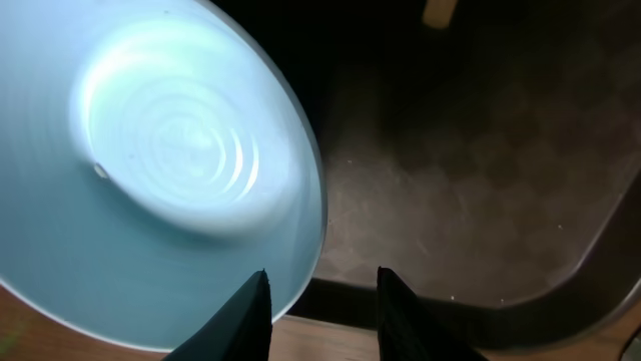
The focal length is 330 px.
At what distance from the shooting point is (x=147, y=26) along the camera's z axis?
0.362 feet

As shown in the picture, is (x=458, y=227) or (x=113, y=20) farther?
(x=458, y=227)

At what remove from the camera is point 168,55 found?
0.114 meters

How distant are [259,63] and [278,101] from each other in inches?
0.57

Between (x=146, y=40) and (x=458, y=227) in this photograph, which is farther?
(x=458, y=227)

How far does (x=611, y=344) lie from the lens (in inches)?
6.22

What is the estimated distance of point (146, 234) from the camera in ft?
0.456

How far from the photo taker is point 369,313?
0.494 feet

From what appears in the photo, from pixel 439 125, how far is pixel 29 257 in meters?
0.152

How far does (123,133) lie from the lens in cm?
12.8

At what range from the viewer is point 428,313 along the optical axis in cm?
7.2

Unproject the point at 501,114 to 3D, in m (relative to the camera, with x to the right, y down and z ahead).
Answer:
(0.067, -0.023, 0.118)

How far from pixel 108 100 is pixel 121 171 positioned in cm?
2.9

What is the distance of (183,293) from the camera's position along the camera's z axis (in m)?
0.129

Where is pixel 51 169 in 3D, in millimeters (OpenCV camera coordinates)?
(-100, -3, 121)

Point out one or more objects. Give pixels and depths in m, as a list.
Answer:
- white bowl (171, 150): 0.129 m

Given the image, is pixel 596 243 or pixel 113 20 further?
pixel 596 243

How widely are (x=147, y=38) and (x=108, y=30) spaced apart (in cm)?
1.3
